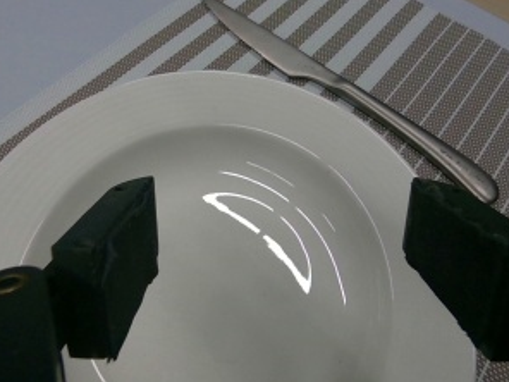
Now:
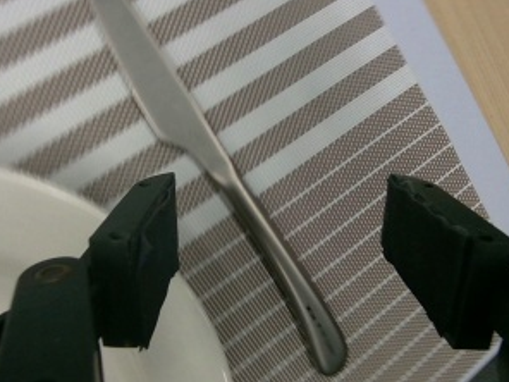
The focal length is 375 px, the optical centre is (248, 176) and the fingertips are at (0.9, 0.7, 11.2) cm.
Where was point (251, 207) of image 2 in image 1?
[368, 99]
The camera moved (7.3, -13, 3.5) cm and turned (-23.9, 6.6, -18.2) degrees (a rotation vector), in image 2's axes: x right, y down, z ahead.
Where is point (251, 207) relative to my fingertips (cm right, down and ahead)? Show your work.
In image 1: (368, 99)
Lens distortion: small
With the camera's turn undone = (368, 99) rotated by (23.9, -6.6, 18.2) degrees = (385, -37)
Shift in y = -37 - 207 = -244 px
Pixels from centre = -37 - 176 = -213 px
Depth = (focal length * move down - pixels from centre * move ahead) / shift = (375 * (-13) - (-213) * 3.5) / (-244) = (-4875 - (-745.5)) / (-244) = -4129.5 / (-244) = 16.9 cm
Right of the camera = (x - centre x) * depth / focal length = (251 - 248) * 16.9 / 375 = 0.1 cm
Down from the camera = (y - centre y) * depth / focal length = (207 - 176) * 16.9 / 375 = 1.4 cm
From the fingertips = (right, down, depth) - fingertips = (0.1, 1.4, 16.9) - (0.9, 0.7, 11.2) = (-0.8, 0.7, 5.7) cm
Is that point where the fingertips would close? no
